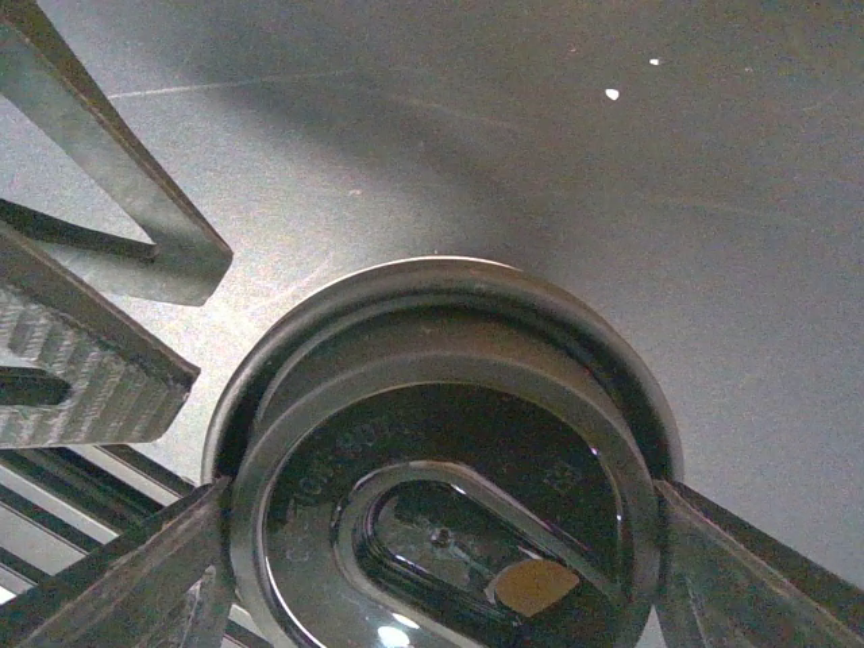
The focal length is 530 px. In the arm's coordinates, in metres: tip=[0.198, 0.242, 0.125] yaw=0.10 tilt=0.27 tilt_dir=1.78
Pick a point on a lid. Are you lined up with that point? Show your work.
Lid: pixel (446, 407)
Going straight down, the gripper lands at: (442, 509)
Error right in the picture ≈ 0.000 m
Error up in the picture ≈ 0.024 m
Picture right, in the arm's axes = (cos(yaw), sin(yaw)) = (cos(0.10), sin(0.10)) = (0.995, 0.100)
Picture up, in the arm's axes = (-sin(yaw), cos(yaw)) = (-0.100, 0.995)
Move = error right · picture right + error up · picture up = 0.000 · (0.995, 0.100) + 0.024 · (-0.100, 0.995) = (-0.002, 0.024) m
Target = tip + move = (0.198, 0.242) + (-0.002, 0.024) = (0.196, 0.266) m
Length of the move = √((-0.002)² + 0.024²) = 0.024 m
Lined up (within 0.02 m)? 0.024 ≥ 0.02, so no
